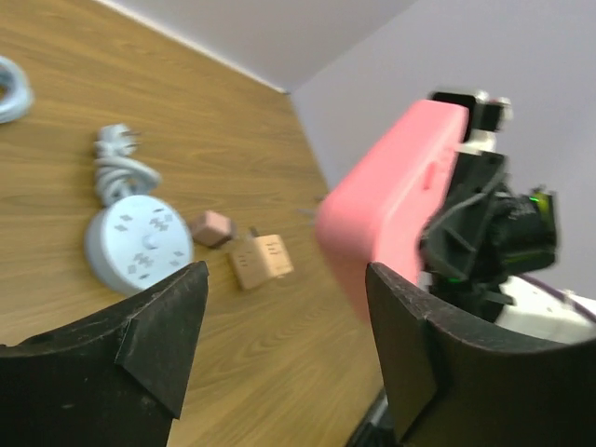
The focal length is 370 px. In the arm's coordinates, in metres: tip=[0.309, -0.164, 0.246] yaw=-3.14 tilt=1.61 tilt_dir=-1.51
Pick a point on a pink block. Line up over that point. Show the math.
Pink block: pixel (396, 205)
Where the gripper would land: (38, 395)
Offset right in the image ≈ 0.019 m
Offset up in the image ≈ 0.023 m
Image right, in the arm's axes = (cos(yaw), sin(yaw)) = (cos(-3.14), sin(-3.14)) = (-1.000, -0.002)
Image up, in the arm's axes = (-sin(yaw), cos(yaw)) = (0.002, -1.000)
Move = offset right × image right + offset up × image up = 0.019 × (-1.000, -0.002) + 0.023 × (0.002, -1.000) = (-0.019, -0.023) m
New position = tip + move = (0.309, -0.164) + (-0.019, -0.023) = (0.290, -0.187) m
Length of the move = √((-0.019)² + (-0.023)²) = 0.030 m
Lined up before the move (within 0.02 m)? 0.030 ≥ 0.02, so no
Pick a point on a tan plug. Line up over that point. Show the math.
Tan plug: pixel (261, 262)
Where the gripper would land: (38, 395)
Offset right in the image ≈ 0.164 m
Offset up in the image ≈ 0.199 m
Image right, in the arm's axes = (cos(yaw), sin(yaw)) = (cos(-3.14), sin(-3.14)) = (-1.000, -0.002)
Image up, in the arm's axes = (-sin(yaw), cos(yaw)) = (0.002, -1.000)
Move = offset right × image right + offset up × image up = 0.164 × (-1.000, -0.002) + 0.199 × (0.002, -1.000) = (-0.164, -0.199) m
New position = tip + move = (0.309, -0.164) + (-0.164, -0.199) = (0.145, -0.363) m
Length of the move = √((-0.164)² + (-0.199)²) = 0.258 m
Lined up before the move (within 0.02 m)? 0.258 ≥ 0.02, so no
